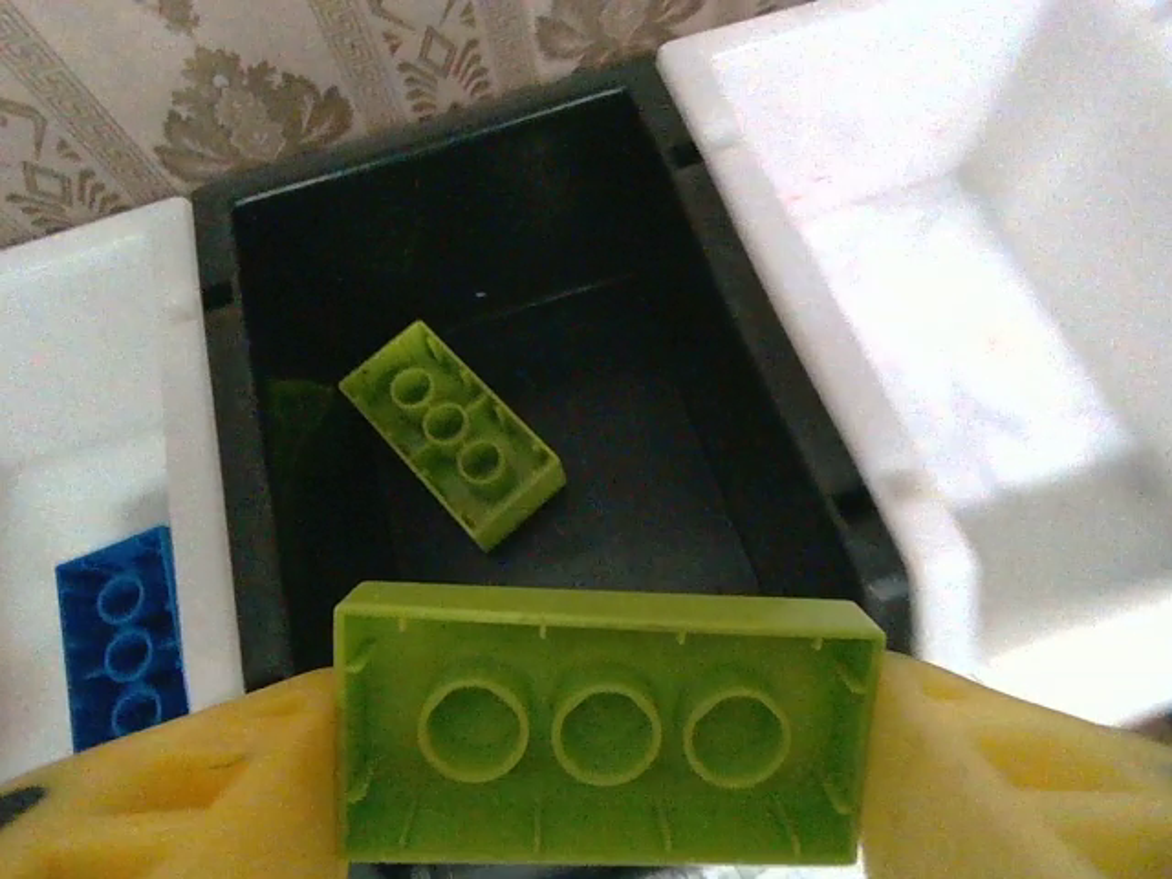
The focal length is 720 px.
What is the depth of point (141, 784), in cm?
7.0
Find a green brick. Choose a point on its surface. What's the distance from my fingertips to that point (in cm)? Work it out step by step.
Where the fingertips would meet: at (606, 701), depth ~ 9.4 cm
Green brick: at (526, 724), depth ~ 8.0 cm
Forward = object depth - fingertip depth = 8.0 - 9.4 = -1.4 cm
Right of the fingertips ~ -0.9 cm
Down from the fingertips ~ -0.2 cm
Straight-line distance = sqrt(forward**2 + right**2 + down**2) = sqrt((-1.4)**2 + (-0.9)**2 + (-0.2)**2) = 1.7 cm
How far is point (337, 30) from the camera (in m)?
0.23
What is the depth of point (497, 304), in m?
0.23
